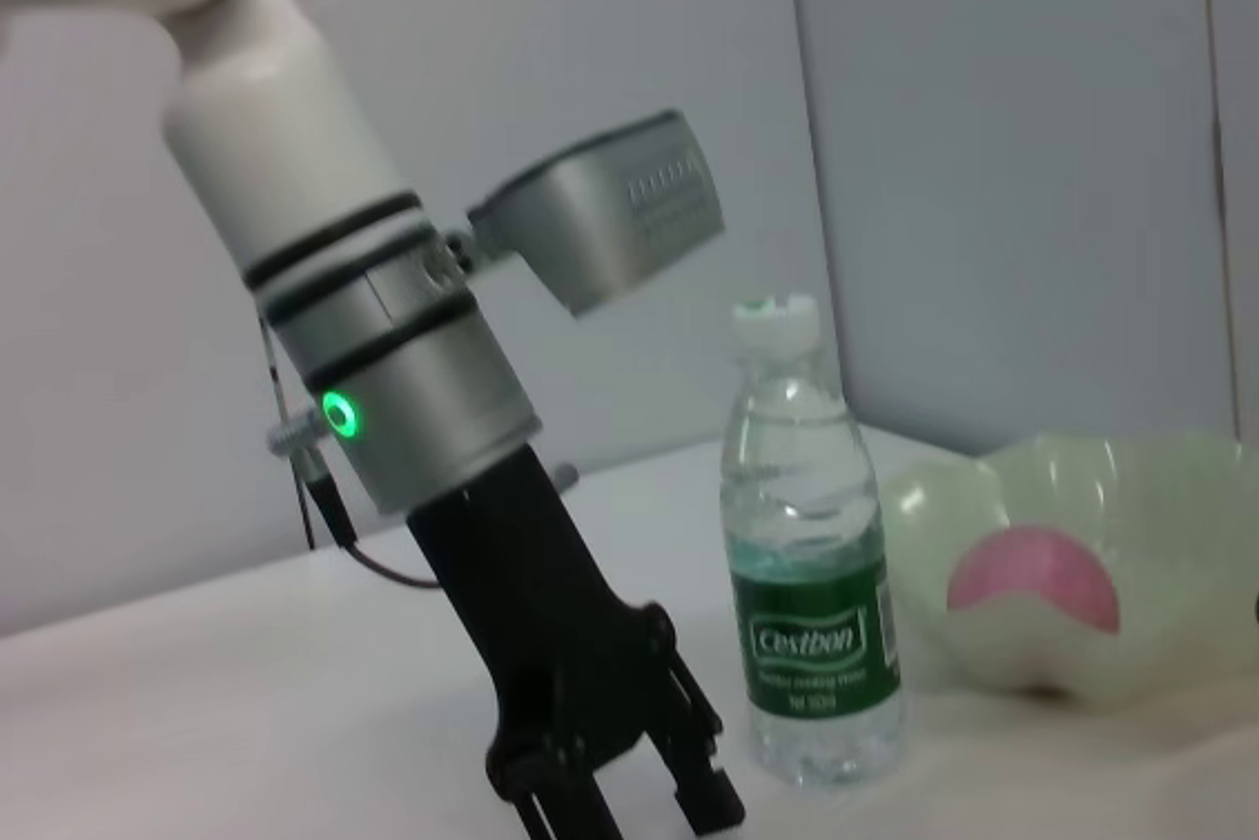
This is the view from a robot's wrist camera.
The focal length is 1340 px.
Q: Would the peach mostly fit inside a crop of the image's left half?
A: No.
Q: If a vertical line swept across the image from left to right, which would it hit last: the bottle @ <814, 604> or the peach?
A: The peach.
